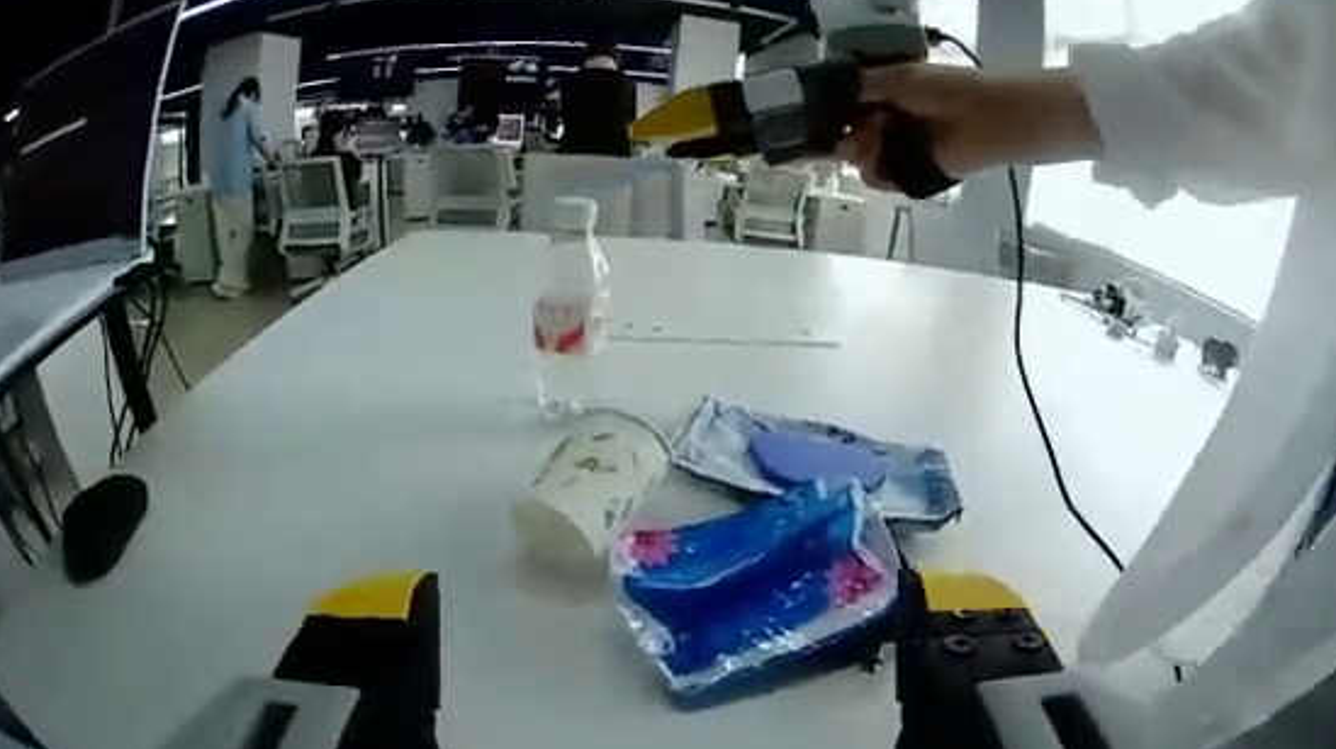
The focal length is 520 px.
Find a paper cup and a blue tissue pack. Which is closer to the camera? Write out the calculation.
Paper cup: at (607, 465), depth: about 26.9 cm
Blue tissue pack: at (741, 597), depth: about 22.9 cm
Depths: 22.9 < 26.9
Answer: blue tissue pack
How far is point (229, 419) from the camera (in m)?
0.333
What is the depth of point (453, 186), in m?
2.678
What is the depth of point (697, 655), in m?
0.207
